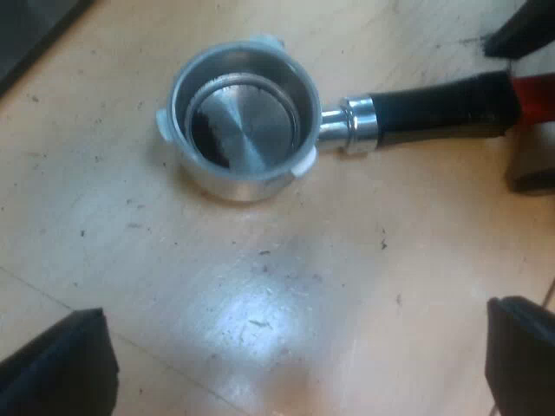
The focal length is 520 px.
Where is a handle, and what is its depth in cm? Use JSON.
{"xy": [479, 106], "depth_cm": 23.6}
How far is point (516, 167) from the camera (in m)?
0.27
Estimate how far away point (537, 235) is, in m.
0.26
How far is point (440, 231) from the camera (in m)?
0.25
